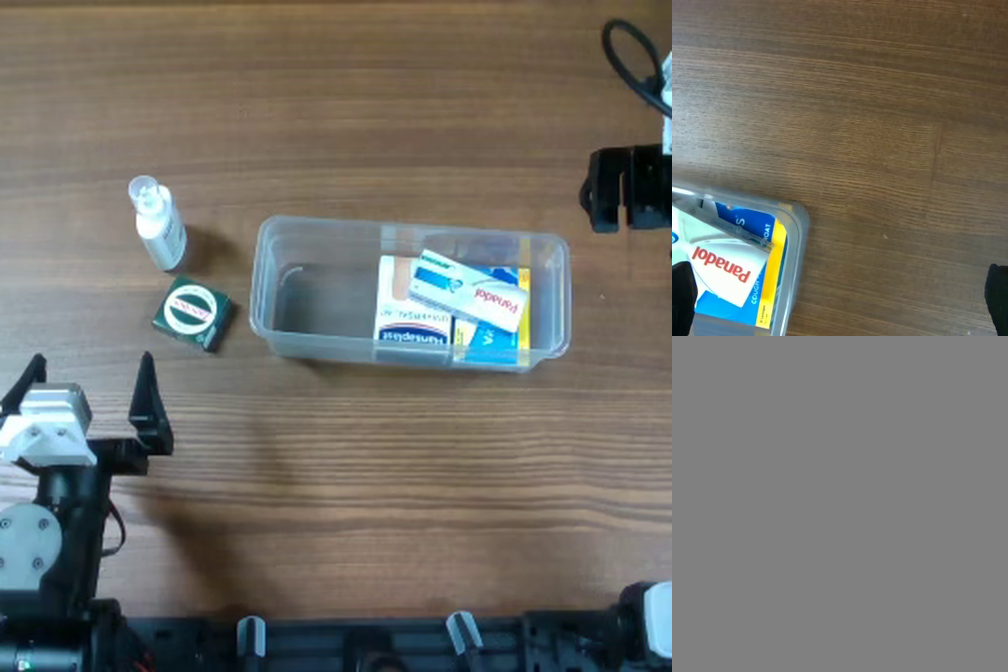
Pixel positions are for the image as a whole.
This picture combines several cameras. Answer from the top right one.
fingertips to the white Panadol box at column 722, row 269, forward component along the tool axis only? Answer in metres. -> That'd be 0.108 m.
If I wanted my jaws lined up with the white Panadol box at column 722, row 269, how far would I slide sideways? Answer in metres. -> Probably 0.099 m left.
